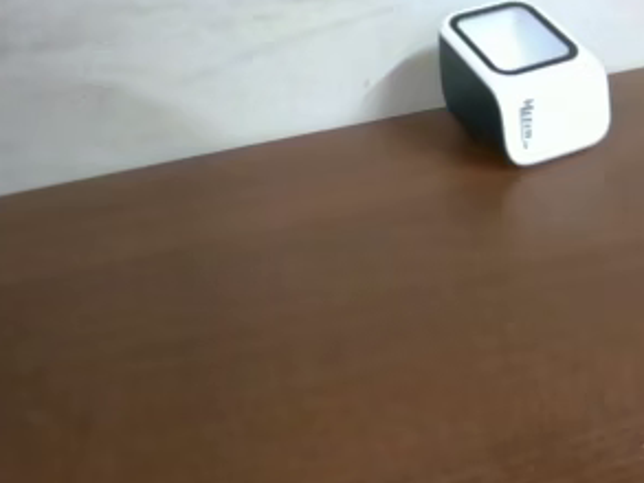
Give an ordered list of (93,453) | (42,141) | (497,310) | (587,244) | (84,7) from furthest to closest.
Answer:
(42,141) > (84,7) > (587,244) > (497,310) > (93,453)

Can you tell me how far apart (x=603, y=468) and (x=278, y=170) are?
361 mm

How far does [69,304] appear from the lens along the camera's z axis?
0.461 m

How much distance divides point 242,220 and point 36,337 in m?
0.163

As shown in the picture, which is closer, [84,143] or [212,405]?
[212,405]

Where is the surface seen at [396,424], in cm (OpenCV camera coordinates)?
(3.4, 8.5, 33.1)

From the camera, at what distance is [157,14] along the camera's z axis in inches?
22.77

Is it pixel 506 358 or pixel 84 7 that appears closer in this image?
pixel 506 358

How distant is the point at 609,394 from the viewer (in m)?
0.327

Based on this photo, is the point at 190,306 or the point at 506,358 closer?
the point at 506,358

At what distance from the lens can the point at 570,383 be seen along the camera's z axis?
0.338 metres

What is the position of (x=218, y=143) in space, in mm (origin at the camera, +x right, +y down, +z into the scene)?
(-92, -87, 639)

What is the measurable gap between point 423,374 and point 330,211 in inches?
7.26

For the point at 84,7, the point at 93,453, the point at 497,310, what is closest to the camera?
the point at 93,453

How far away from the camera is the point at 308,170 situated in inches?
22.65

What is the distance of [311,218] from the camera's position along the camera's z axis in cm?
50.8

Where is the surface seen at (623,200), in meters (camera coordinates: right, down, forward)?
(0.198, -0.027, 0.468)

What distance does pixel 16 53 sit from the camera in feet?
1.894

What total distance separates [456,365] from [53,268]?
0.972ft

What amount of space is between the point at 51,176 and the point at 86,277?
187 millimetres

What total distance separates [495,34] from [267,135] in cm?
21.5

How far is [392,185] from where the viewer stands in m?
0.533

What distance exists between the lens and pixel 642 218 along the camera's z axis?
1.473 feet
